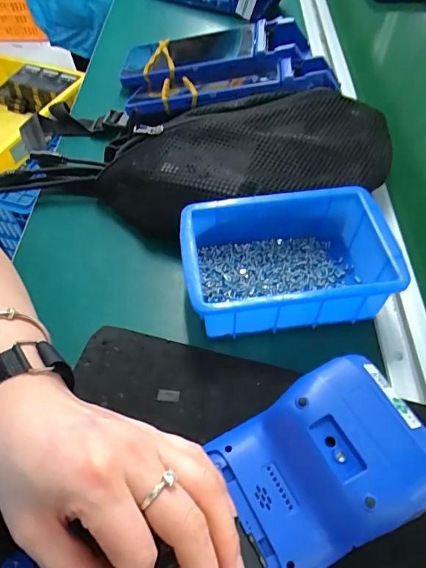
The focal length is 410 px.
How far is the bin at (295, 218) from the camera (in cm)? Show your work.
Endpoints: (184, 278), (401, 251)
True size ≈ 16.5 cm
Apparent size = √((401 − 184)² + (278 − 251)²) = 219 px
Depth = focal length × true size ÷ apparent size = 410 × 16.5 ÷ 219 = 30.9 cm
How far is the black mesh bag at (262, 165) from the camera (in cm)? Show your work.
Endpoints: (95, 193), (387, 122)
True size ≈ 27.1 cm
Apparent size = √((387 − 95)² + (193 − 122)²) = 301 px
Depth = focal length × true size ÷ apparent size = 410 × 27.1 ÷ 301 = 36.9 cm
